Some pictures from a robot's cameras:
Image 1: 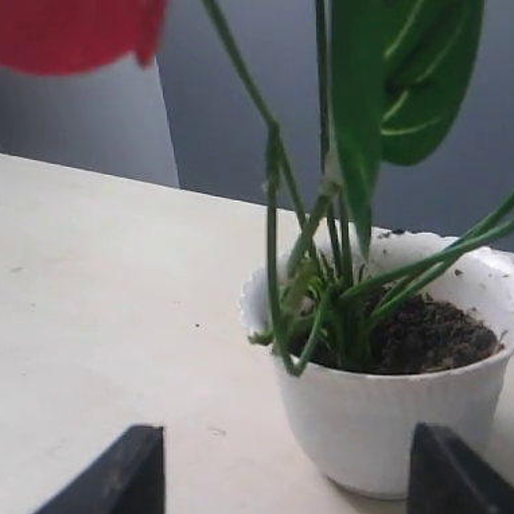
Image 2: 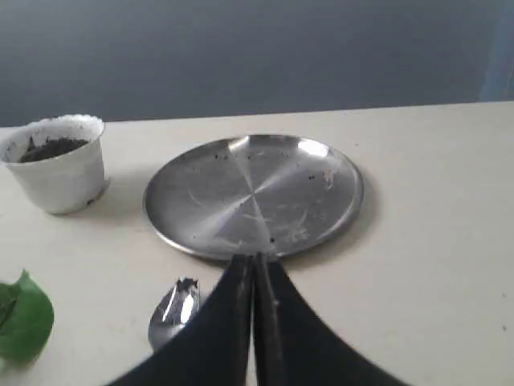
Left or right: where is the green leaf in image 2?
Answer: left
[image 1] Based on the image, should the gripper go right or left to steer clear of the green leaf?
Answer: left
